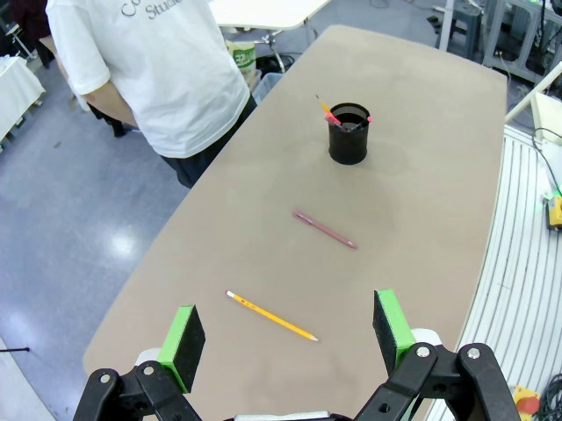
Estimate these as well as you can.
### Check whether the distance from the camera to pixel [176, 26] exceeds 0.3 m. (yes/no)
Yes

